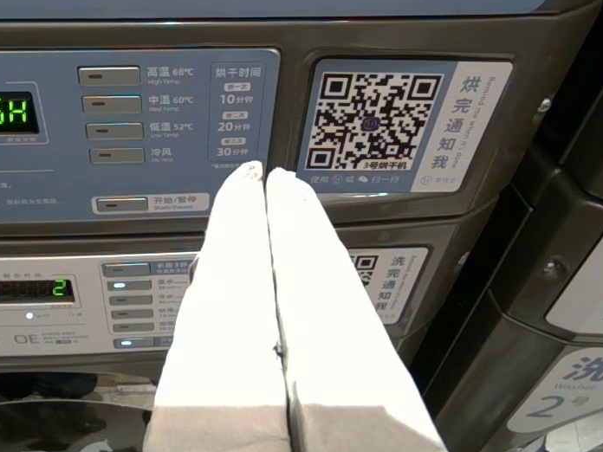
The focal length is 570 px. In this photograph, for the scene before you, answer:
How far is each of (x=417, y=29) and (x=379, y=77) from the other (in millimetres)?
28

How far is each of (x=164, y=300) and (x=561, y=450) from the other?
0.497 metres

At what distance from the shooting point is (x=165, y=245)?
33.0 cm

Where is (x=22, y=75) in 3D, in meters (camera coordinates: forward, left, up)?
(0.237, 0.124, 0.067)

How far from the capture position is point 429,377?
2.059ft

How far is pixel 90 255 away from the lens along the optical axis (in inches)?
12.76

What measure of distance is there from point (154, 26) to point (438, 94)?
0.484ft

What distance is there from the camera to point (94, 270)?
13.16 inches

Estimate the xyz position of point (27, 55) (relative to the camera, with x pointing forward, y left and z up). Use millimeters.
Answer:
(231, 119, 74)

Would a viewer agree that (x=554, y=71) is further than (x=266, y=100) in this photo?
Yes

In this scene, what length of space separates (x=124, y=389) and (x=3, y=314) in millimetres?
149

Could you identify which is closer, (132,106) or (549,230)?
(132,106)

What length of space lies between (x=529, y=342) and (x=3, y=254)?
1.380 feet

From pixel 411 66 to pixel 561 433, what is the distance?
0.494 m

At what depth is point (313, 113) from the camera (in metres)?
0.291

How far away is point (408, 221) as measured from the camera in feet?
1.205

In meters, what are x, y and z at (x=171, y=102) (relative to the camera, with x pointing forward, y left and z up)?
(0.262, 0.062, 0.058)

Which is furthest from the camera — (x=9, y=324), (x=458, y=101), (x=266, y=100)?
(x=9, y=324)

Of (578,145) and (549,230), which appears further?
(549,230)

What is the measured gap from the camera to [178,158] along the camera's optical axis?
0.286 meters

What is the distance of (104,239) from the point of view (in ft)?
1.039

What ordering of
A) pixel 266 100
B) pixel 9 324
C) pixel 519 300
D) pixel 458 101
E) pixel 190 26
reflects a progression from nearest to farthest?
pixel 190 26 → pixel 266 100 → pixel 458 101 → pixel 9 324 → pixel 519 300

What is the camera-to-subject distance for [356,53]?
0.270m
